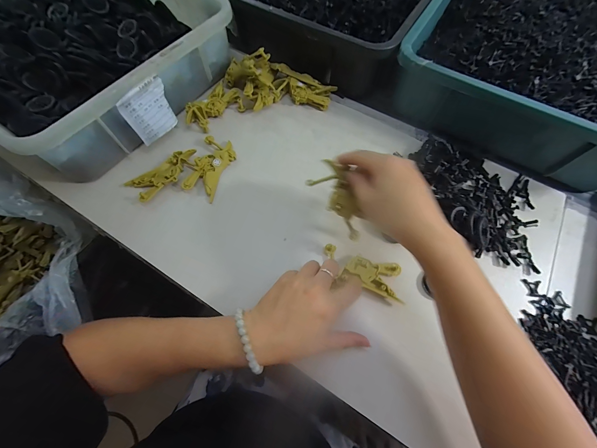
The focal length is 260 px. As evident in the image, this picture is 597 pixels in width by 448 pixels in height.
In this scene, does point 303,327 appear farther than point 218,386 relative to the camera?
No

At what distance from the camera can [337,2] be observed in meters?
0.465

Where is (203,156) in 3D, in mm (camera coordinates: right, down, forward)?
(-143, -102, 388)

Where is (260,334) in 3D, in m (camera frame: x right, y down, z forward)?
(-0.035, 0.101, 0.235)

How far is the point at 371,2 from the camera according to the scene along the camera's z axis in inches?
18.31

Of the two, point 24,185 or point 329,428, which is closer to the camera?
point 329,428

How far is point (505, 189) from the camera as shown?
379 millimetres

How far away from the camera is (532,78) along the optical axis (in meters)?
0.385

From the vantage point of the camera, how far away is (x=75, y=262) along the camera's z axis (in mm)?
437

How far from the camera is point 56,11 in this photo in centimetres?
43.7

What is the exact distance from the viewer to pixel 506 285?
12.76 inches

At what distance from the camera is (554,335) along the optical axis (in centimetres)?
29.1

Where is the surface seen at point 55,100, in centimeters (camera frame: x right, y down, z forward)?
(-35.2, -17.9, 37.3)

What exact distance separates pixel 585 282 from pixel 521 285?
3.28 inches

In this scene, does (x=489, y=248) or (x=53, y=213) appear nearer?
(x=489, y=248)

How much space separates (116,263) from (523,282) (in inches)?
27.20

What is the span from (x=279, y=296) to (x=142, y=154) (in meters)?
0.317

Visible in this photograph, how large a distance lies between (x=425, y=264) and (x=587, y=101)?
0.395 meters

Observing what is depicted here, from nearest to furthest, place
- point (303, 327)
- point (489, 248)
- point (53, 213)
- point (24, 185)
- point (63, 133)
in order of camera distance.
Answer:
point (303, 327), point (63, 133), point (489, 248), point (53, 213), point (24, 185)

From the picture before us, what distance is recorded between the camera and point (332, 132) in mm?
420

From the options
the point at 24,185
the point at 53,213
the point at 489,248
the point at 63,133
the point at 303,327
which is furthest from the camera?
the point at 24,185

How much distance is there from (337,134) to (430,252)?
0.267 metres

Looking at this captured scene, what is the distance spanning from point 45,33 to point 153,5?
0.176m
